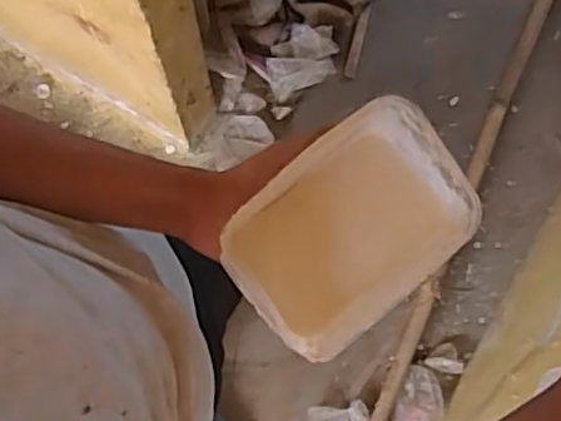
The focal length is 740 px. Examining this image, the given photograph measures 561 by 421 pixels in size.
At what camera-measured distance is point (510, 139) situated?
1.58 m

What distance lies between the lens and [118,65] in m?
1.27

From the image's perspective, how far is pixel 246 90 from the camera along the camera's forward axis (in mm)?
1576

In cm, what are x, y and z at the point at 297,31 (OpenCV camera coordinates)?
(3.6, -37.4, 155.3)

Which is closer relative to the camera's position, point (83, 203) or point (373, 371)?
point (83, 203)

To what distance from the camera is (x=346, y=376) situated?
1.47 meters

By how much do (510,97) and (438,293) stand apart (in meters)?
0.44

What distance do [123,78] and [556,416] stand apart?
3.349ft

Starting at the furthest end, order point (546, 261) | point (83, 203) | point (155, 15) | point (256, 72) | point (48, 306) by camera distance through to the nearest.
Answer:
point (256, 72)
point (546, 261)
point (155, 15)
point (83, 203)
point (48, 306)

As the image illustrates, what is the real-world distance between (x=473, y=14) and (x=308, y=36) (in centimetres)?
38.5

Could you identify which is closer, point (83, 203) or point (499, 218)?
point (83, 203)

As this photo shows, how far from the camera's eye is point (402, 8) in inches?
64.69

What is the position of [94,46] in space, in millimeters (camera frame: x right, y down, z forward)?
(-312, -274, 1250)

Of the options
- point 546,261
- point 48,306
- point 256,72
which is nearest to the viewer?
point 48,306

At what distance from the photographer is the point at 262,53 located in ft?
5.14

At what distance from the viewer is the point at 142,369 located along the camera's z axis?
472 mm

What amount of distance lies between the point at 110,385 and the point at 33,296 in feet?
0.28

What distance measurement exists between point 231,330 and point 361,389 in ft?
0.93

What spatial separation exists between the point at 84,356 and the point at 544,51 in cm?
142.9

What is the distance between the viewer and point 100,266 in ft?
1.65

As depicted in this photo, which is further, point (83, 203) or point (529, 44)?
point (529, 44)

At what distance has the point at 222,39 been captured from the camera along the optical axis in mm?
1497

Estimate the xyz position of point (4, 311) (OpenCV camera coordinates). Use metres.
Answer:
(-0.131, 0.048, 0.355)
